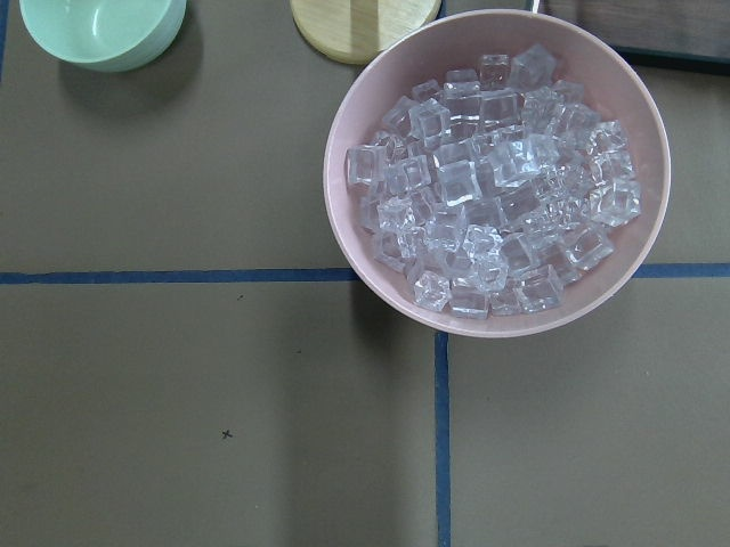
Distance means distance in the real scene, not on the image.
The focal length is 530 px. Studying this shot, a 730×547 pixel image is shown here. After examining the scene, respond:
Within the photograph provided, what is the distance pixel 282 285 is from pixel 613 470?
0.280m

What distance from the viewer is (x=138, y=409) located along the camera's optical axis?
0.425m

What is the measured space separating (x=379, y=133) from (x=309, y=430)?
0.228m

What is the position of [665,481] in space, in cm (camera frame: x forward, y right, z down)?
(37.1, 21.1, 14.8)

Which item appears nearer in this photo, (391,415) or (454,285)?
(454,285)

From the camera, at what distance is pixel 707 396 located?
1.227 ft

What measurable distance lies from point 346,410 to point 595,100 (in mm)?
280

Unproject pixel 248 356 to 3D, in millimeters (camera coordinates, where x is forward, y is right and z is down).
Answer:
(419, -94, 67)

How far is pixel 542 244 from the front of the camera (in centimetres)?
34.2

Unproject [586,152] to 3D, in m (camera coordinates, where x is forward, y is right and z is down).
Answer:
(0.340, 0.142, -0.077)

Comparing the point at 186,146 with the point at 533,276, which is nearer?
the point at 533,276

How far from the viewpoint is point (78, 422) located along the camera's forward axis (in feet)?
1.411

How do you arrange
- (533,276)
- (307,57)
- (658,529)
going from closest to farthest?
(533,276), (658,529), (307,57)

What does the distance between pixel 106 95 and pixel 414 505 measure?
0.429 metres

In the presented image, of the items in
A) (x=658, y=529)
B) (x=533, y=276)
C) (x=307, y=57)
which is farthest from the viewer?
(x=307, y=57)

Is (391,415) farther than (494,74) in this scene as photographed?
Yes

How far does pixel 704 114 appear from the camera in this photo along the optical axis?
1.306 feet

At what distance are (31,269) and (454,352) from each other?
36.4cm

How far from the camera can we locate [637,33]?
40.5 centimetres

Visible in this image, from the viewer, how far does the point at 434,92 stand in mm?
367

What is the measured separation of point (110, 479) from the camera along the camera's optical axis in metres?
0.421

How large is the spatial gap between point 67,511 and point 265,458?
169 mm

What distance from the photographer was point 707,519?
1.195ft
